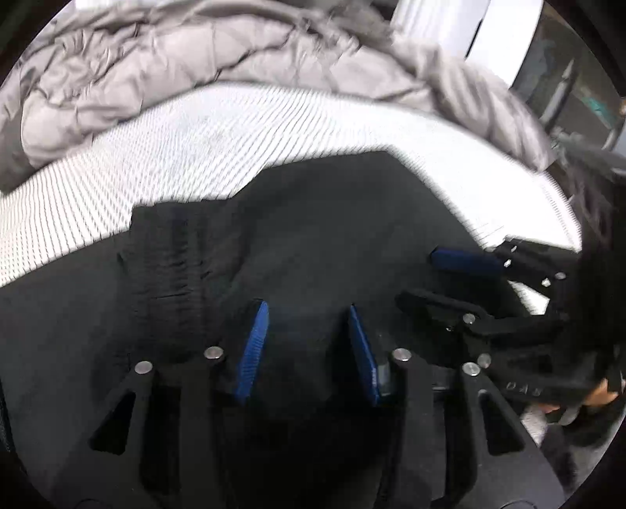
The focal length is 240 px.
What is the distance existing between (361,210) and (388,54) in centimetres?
58.4

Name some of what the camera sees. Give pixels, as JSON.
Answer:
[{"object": "striped sheet", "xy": [195, 156]}]

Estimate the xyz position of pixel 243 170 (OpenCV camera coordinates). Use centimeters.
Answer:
(-7.0, -8.6, 24.1)

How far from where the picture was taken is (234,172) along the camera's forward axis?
0.237 meters

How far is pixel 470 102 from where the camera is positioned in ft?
1.489

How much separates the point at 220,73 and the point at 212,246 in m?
0.436

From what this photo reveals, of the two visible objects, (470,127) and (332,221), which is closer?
(332,221)

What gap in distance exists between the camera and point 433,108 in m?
0.506

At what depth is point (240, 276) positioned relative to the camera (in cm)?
14.5

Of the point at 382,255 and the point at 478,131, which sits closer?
the point at 382,255

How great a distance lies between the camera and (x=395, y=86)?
480mm

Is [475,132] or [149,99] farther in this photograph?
[475,132]

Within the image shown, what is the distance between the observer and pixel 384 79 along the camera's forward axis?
18.65 inches

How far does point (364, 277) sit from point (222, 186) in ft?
0.522

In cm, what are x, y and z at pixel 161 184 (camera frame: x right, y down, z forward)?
(-15.2, -6.9, 21.0)

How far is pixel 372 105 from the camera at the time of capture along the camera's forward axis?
0.460 metres

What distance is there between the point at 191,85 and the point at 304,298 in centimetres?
46.5

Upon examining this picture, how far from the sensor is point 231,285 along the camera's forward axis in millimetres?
140
